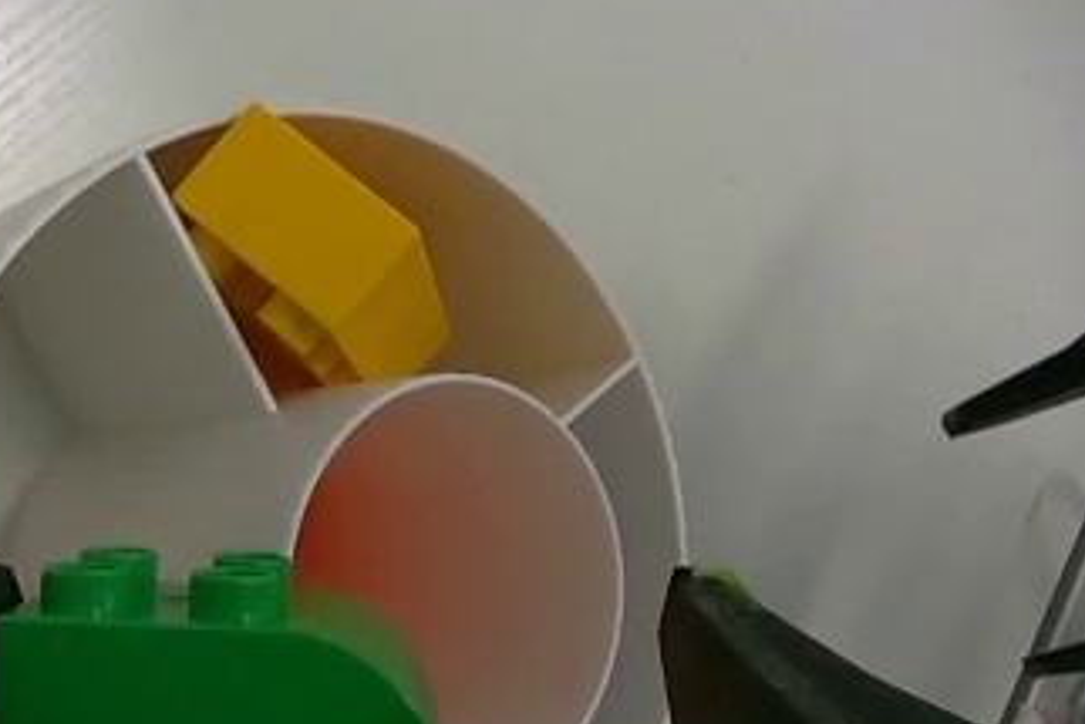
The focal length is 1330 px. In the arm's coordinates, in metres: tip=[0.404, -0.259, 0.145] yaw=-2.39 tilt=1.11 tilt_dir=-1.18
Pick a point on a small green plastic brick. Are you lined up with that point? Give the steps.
Small green plastic brick: pixel (237, 692)
Spot straight below the gripper: (337, 607)
Error right in the picture ≈ -0.016 m
Error up in the picture ≈ -0.008 m
Picture right, in the arm's axes = (cos(yaw), sin(yaw)) = (cos(-2.39), sin(-2.39)) = (-0.731, -0.683)
Picture up, in the arm's axes = (-sin(yaw), cos(yaw)) = (0.683, -0.731)
Move = error right * picture right + error up * picture up = -0.016 * (-0.731, -0.683) + (-0.008) * (0.683, -0.731) = (0.006, 0.017) m
Goal = tip + move = (0.404, -0.259) + (0.006, 0.017) = (0.410, -0.242) m
Length of the move = sqrt(0.006^2 + 0.017^2) = 0.018 m
Lined up (within 0.02 m)? 0.018 < 0.02, so yes
